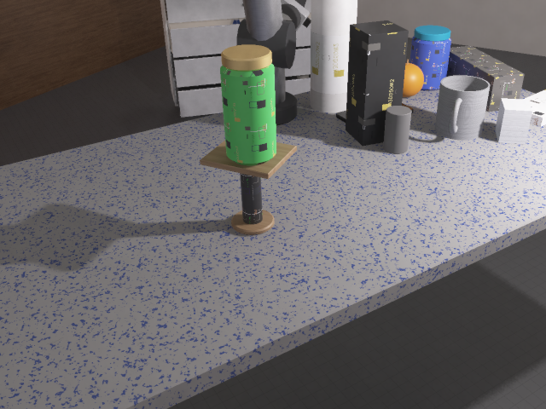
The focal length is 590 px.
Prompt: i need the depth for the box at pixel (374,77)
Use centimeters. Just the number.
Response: 98.7

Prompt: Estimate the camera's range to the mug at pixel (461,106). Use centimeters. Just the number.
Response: 102.9

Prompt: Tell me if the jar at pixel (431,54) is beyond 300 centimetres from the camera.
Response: no

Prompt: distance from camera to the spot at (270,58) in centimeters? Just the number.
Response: 69.5

